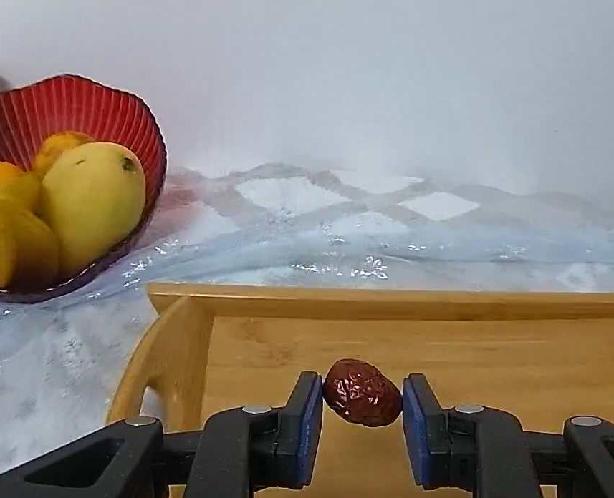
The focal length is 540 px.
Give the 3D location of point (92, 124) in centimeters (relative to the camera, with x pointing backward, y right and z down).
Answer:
(-44.5, -19.4, -11.1)

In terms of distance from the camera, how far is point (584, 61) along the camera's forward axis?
564 mm

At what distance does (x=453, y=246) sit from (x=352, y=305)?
144 millimetres

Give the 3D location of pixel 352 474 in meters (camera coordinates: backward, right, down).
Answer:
(-0.244, 0.021, 0.110)

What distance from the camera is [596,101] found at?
590 mm

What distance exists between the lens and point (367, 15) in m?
0.542

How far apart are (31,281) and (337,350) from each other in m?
0.222

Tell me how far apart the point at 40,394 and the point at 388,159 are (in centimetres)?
47.7

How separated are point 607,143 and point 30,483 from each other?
0.728 metres

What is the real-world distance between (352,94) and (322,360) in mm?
372

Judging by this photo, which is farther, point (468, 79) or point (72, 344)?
point (468, 79)

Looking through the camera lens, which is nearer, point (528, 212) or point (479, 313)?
point (479, 313)

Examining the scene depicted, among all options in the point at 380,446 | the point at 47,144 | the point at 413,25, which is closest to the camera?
the point at 380,446

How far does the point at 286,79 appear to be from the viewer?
580 mm

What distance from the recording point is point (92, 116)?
0.446m

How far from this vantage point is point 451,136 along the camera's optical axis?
24.37 inches

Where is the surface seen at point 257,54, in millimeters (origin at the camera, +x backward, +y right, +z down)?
(-562, -58, -214)

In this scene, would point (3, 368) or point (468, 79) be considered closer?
point (3, 368)

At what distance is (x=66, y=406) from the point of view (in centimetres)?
27.4

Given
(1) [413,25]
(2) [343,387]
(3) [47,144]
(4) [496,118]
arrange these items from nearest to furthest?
(2) [343,387], (3) [47,144], (1) [413,25], (4) [496,118]

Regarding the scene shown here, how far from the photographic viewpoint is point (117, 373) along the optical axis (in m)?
0.299

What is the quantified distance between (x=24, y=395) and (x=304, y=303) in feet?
0.607

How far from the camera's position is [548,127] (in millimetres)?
612
